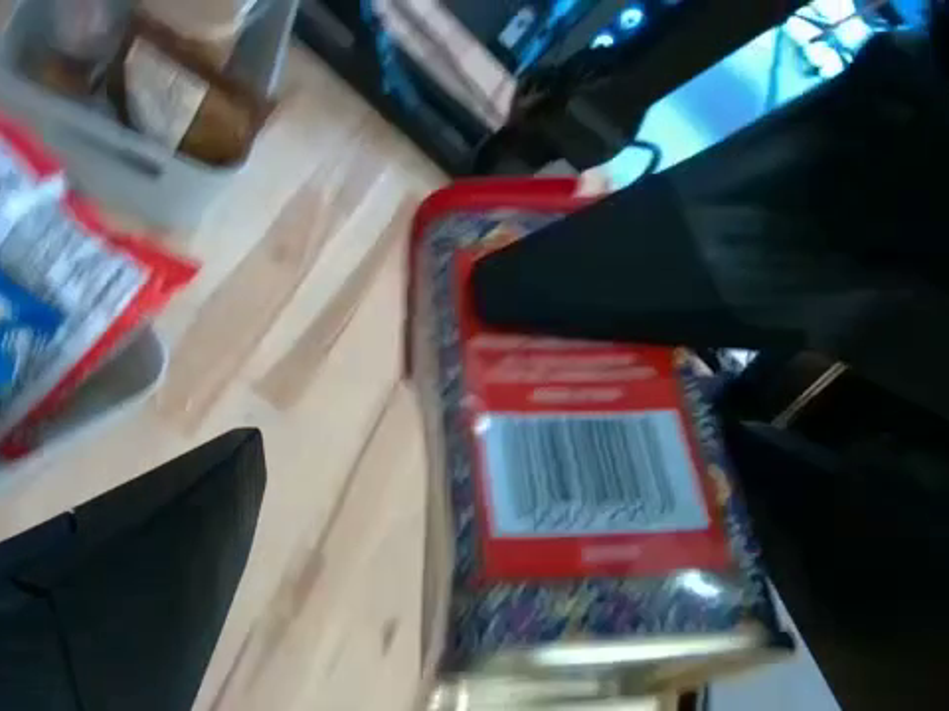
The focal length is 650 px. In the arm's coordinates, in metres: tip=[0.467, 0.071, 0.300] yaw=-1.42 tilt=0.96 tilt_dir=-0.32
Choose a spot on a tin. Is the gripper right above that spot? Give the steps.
Tin: at (584, 474)
Spot straight below the gripper: (514, 460)
Error right in the image: about -0.003 m
Error up in the image: about -0.008 m
Image right, in the arm's axes = (cos(yaw), sin(yaw)) = (cos(-1.42), sin(-1.42)) = (0.150, -0.989)
Image up, in the arm's axes = (-sin(yaw), cos(yaw)) = (0.989, 0.150)
Move = error right * image right + error up * image up = -0.003 * (0.150, -0.989) + (-0.008) * (0.989, 0.150) = (-0.008, 0.002) m
Target = tip + move = (0.467, 0.071) + (-0.008, 0.002) = (0.459, 0.073) m
Length of the move = sqrt((-0.008)^2 + 0.002^2) = 0.008 m
Lined up (within 0.02 m)? 0.008 < 0.02, so yes
